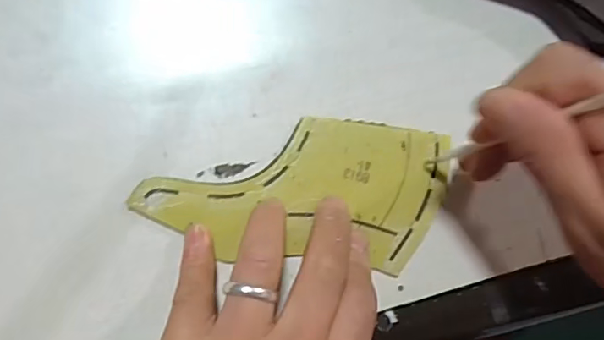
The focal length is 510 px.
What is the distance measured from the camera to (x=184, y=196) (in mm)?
239

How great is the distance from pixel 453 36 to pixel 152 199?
0.571 feet

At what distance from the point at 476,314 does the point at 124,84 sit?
212mm

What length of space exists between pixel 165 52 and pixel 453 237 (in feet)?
0.56

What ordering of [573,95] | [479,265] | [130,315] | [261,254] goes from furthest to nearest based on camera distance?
[479,265], [130,315], [261,254], [573,95]

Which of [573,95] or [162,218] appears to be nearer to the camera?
[573,95]

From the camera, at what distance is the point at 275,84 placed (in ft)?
0.83

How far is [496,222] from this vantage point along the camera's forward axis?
261 millimetres

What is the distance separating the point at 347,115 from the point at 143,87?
3.97 inches

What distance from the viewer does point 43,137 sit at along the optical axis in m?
0.24

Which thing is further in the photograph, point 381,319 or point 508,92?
point 381,319

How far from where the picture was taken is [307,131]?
0.25 m

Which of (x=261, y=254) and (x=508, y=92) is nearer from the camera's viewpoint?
(x=508, y=92)

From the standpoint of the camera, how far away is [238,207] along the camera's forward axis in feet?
0.79

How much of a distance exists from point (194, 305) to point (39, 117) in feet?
0.38

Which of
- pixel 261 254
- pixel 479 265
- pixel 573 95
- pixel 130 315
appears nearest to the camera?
pixel 573 95

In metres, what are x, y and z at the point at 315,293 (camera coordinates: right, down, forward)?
(0.005, 0.048, 0.199)

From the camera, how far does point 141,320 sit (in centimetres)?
23.4

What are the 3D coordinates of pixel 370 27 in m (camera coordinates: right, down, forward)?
(0.036, -0.074, 0.264)

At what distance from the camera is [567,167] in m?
0.17

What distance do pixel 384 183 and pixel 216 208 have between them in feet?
0.27

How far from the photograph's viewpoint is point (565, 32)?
26.4 cm

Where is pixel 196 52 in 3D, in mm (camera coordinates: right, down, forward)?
(-52, -58, 249)
